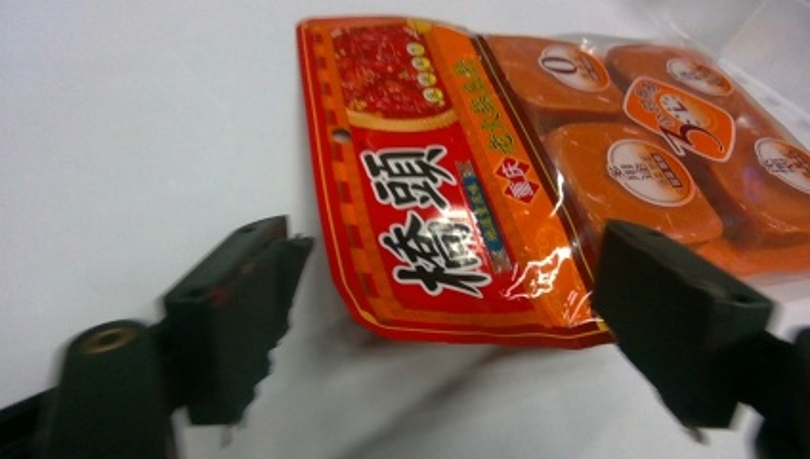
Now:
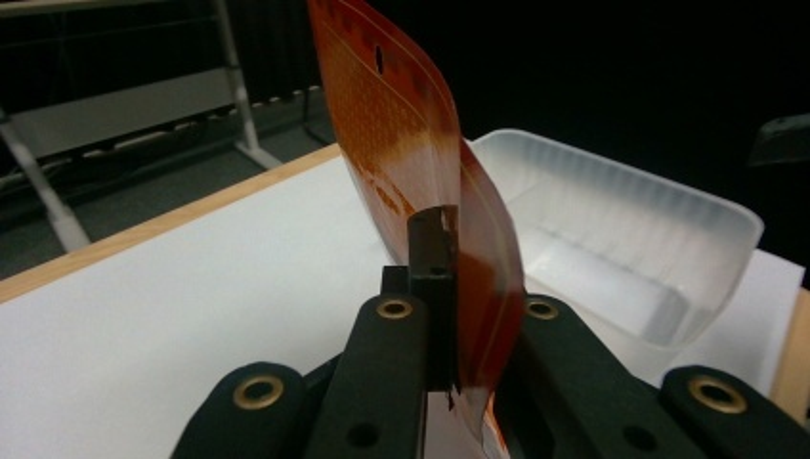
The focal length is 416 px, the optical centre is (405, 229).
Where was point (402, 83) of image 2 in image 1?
moved
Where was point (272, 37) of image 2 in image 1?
out of view
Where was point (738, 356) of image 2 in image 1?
out of view
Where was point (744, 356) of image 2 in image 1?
out of view
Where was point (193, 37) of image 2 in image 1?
out of view
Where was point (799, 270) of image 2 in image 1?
out of view
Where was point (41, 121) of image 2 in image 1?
out of view
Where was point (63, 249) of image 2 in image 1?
out of view
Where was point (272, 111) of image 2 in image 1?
out of view
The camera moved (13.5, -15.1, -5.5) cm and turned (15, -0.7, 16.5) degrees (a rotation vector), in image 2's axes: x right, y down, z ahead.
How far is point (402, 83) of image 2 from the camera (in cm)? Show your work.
Same point in image 1: it moved, so can't triangulate
Estimated depth ≈ 10.3 cm
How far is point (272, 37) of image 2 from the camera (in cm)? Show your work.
Same point in image 1: out of view, so can't triangulate
Estimated depth ≈ 222.9 cm
